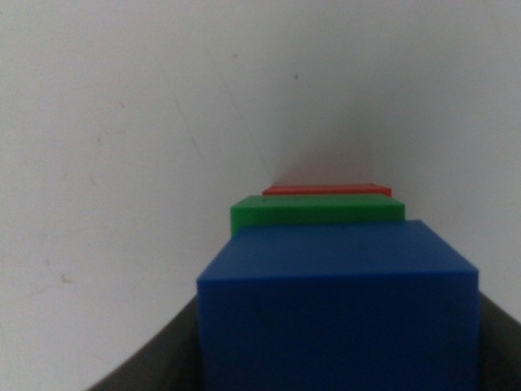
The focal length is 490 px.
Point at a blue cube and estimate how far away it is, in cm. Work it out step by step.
Location: (338, 304)
Edge pixels: (199, 305), (478, 305)
Size in the image = 478 - 199 = 279 px
Physical size ≈ 5.4 cm
Distance = focal length · physical size / size in the image = 490 · 5.4 / 279 = 9.5 cm
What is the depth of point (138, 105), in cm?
23.0
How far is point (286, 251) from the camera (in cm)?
11.4
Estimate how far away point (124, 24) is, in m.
0.23
